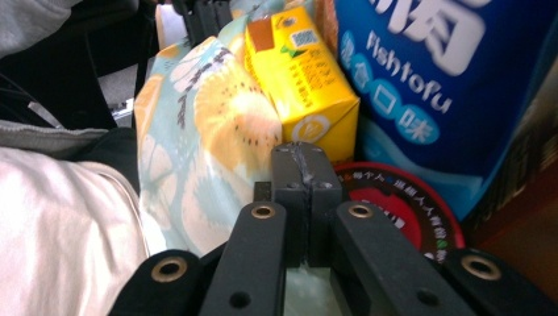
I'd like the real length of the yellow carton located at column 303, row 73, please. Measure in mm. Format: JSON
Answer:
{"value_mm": 73}
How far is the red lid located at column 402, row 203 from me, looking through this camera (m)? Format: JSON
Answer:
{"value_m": 0.107}
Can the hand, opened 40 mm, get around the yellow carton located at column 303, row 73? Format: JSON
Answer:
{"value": true}
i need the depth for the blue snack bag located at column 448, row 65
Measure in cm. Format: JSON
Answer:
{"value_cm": 7.7}
